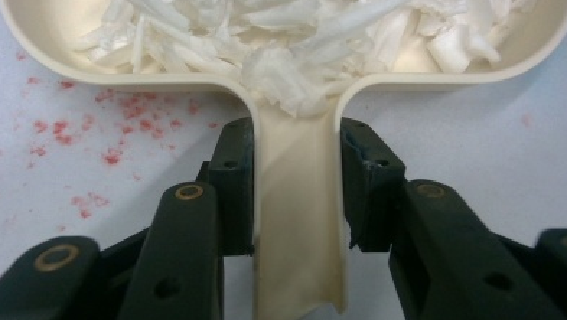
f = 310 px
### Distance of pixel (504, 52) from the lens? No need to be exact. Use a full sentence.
Pixel (504, 52) sits 0.10 m from the camera.

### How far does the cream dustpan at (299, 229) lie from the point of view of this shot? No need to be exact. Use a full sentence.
In camera coordinates, the cream dustpan at (299, 229) has a depth of 0.09 m.

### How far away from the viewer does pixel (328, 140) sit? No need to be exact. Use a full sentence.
The camera is separated from pixel (328, 140) by 0.09 m.

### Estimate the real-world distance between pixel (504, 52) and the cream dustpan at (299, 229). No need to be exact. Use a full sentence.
In the real scene, pixel (504, 52) and the cream dustpan at (299, 229) are separated by 0.09 m, point to point.

